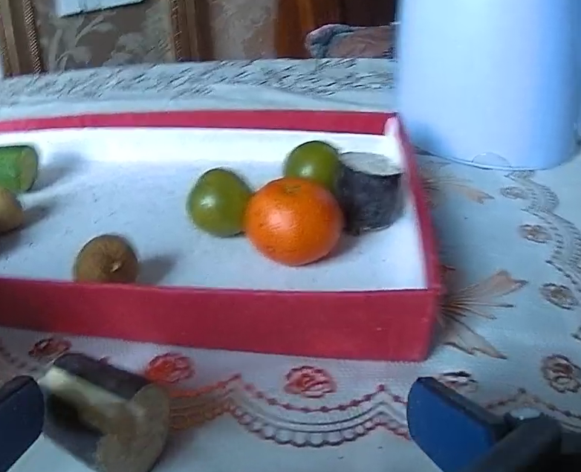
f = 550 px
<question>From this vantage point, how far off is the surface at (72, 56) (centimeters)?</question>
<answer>It's 96.6 cm away.</answer>
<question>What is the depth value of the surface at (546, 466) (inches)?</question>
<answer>Maybe 3.1 in.</answer>
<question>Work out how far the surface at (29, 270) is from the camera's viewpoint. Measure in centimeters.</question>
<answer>Roughly 25.5 cm from the viewpoint.</answer>
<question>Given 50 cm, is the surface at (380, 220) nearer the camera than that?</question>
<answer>Yes.</answer>
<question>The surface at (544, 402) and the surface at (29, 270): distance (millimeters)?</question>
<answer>About 240 mm.</answer>
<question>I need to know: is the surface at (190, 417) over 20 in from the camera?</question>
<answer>No.</answer>
